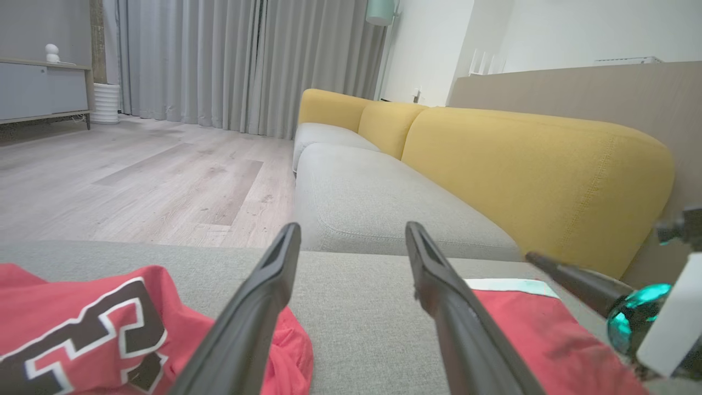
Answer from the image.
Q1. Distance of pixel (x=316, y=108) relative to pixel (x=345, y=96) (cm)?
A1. 31.0cm

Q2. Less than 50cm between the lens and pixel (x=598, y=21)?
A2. No

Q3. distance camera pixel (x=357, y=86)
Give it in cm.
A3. 343.3cm

